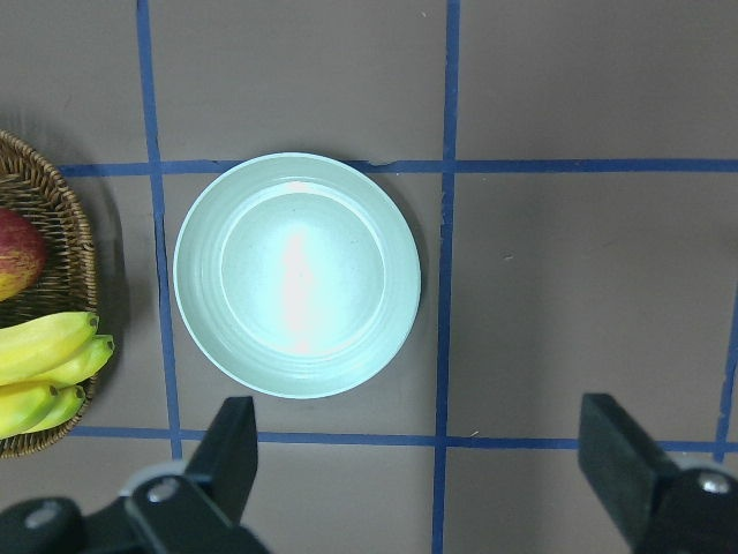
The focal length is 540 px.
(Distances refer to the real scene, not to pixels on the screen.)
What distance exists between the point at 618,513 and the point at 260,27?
405mm

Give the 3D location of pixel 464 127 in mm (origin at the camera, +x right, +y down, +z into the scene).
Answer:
(66, -114, 417)

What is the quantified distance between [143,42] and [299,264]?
0.210 m

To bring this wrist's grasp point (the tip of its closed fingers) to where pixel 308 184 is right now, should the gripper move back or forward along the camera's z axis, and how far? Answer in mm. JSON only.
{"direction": "forward", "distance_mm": 264}

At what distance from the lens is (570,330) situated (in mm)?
443

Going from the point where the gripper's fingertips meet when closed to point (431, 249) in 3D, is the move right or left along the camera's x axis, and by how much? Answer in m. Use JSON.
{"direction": "right", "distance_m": 0.032}

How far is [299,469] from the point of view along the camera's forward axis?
0.483 m

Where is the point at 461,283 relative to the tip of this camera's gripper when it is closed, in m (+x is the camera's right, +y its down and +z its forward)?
(0.057, -0.032, 0.281)

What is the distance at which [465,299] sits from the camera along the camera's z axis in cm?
44.3

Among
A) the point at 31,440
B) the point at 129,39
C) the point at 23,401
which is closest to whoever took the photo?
the point at 23,401

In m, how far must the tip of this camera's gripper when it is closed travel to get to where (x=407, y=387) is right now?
0.307

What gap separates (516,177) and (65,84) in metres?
0.365

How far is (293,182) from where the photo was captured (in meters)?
0.423

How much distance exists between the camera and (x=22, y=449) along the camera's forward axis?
458 millimetres

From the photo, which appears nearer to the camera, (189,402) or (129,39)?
(129,39)

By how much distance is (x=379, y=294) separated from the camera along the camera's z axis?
439 mm

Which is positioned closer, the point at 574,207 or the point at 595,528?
the point at 574,207

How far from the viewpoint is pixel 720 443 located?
45.5 cm

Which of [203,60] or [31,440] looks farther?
[31,440]

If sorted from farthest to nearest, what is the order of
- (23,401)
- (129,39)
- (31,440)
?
(31,440) > (129,39) > (23,401)

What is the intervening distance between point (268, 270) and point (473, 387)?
0.198m

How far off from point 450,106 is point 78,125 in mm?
297

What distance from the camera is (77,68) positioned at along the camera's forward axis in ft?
1.393

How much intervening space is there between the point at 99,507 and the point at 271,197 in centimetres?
33.8

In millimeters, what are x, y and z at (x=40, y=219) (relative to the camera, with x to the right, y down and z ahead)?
(-275, -45, 438)

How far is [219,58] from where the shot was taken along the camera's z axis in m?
0.417

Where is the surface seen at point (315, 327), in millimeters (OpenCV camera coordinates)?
(-52, 43, 449)
